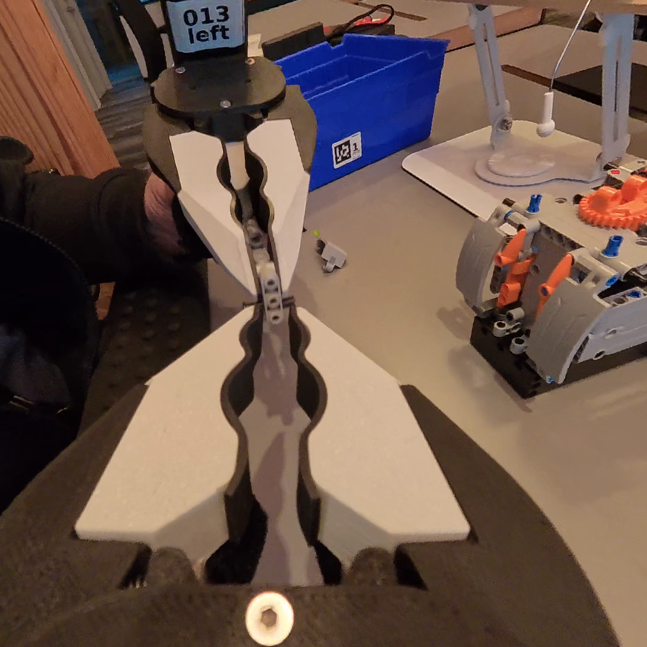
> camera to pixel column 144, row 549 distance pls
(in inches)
approximately 2.2 in
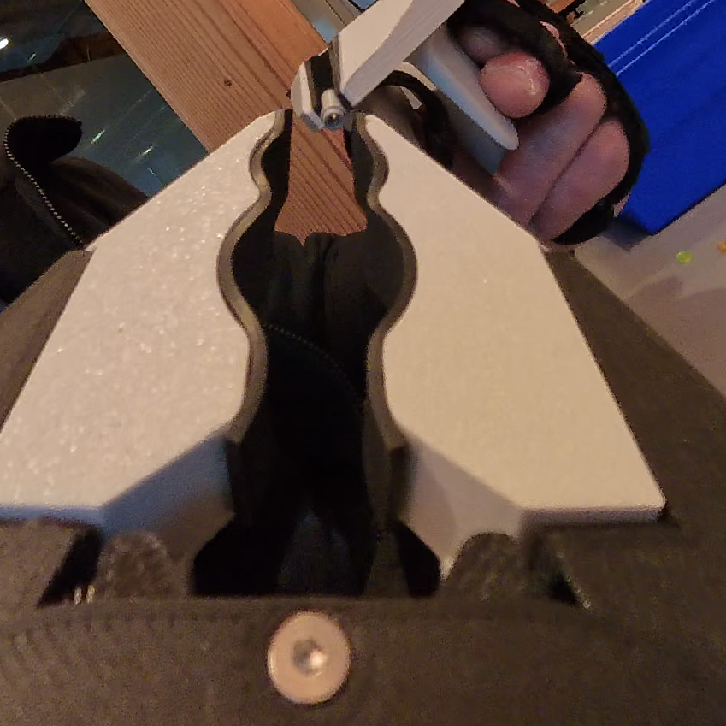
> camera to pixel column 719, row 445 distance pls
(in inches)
approximately 3.0 in
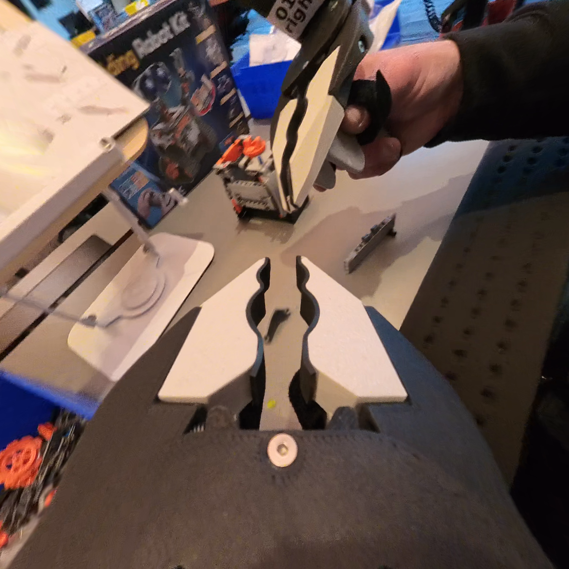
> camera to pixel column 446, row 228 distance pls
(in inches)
approximately 11.3 in
